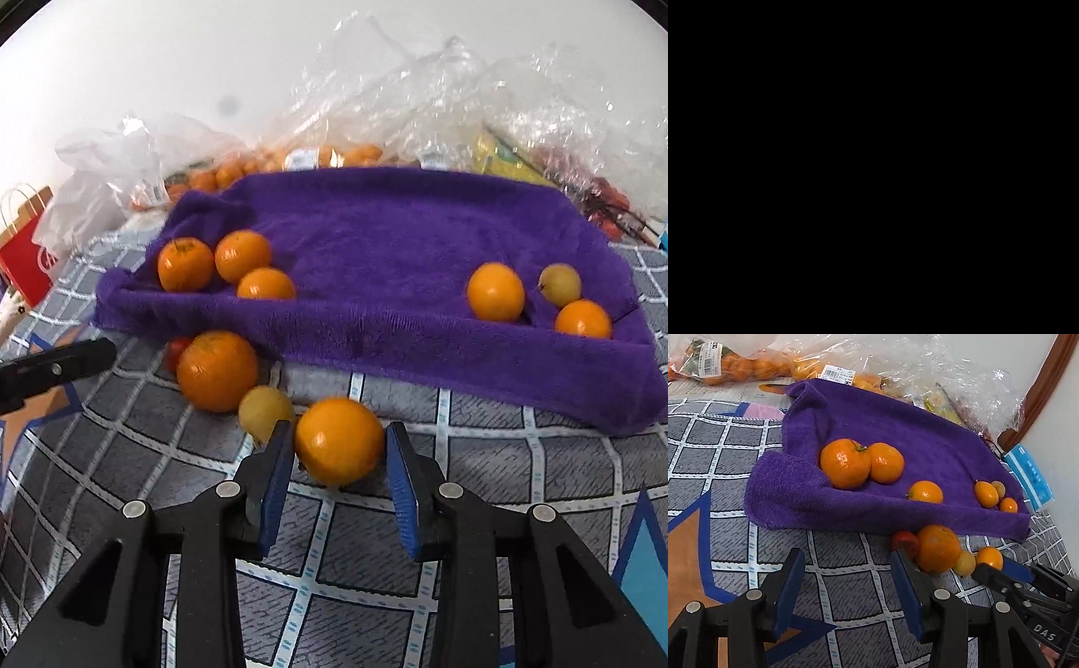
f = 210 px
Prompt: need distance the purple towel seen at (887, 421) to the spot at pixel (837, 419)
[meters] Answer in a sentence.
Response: Between the purple towel seen at (887, 421) and the spot at pixel (837, 419), the distance is 0.085m.

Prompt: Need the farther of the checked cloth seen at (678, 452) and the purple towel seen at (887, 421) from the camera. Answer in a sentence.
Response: Comparing the checked cloth seen at (678, 452) with the purple towel seen at (887, 421), the object at greater depth is the purple towel.

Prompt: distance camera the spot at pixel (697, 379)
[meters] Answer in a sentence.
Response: The camera is separated from the spot at pixel (697, 379) by 0.192m.

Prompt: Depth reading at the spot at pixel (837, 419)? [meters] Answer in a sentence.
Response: The spot at pixel (837, 419) lies at roughly 0.256m from the camera.

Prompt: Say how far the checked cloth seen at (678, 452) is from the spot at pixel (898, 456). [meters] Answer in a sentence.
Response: Measured in 3D, the distance from the checked cloth seen at (678, 452) to the spot at pixel (898, 456) is 0.211m.

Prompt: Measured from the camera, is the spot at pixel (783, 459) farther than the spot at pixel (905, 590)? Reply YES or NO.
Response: YES

